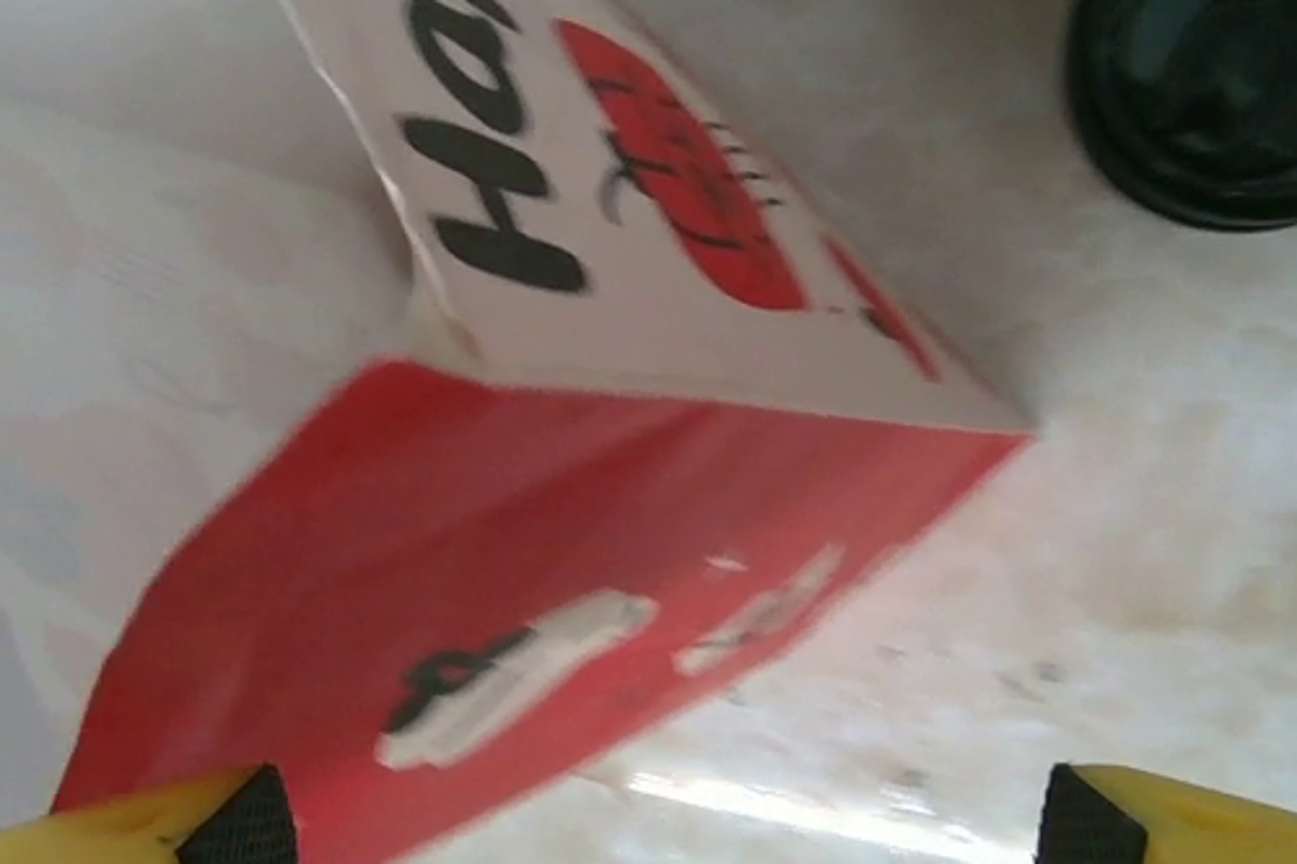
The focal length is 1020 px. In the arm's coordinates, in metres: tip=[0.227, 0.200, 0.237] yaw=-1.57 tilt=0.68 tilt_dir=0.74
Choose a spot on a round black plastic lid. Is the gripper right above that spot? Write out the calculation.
Round black plastic lid: pixel (1272, 27)
Going straight down, the gripper lands at: (1037, 573)
Offset right in the picture ≈ 0.061 m
Offset up in the picture ≈ 0.140 m
Picture right, in the arm's axes = (cos(yaw), sin(yaw)) = (cos(-1.57), sin(-1.57)) = (0.001, -1.000)
Picture up, in the arm's axes = (-sin(yaw), cos(yaw)) = (1.000, 0.001)
Move = offset right × picture right + offset up × picture up = 0.061 × (0.001, -1.000) + 0.140 × (1.000, 0.001) = (0.140, -0.061) m
New position = tip + move = (0.227, 0.200) + (0.140, -0.061) = (0.367, 0.139) m
Distance to move = √(0.140² + (-0.061)²) = 0.153 m
Lined up (within 0.02 m)? 0.153 ≥ 0.02, so no
